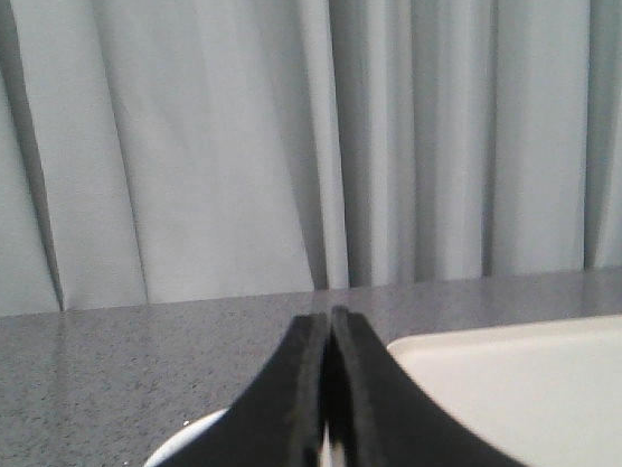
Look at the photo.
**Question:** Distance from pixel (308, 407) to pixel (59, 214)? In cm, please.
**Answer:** 57.9 cm

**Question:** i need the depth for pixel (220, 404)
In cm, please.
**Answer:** 39.2 cm

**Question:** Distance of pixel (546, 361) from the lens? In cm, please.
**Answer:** 42.8 cm

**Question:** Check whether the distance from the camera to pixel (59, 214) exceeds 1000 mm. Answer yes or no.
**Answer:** No

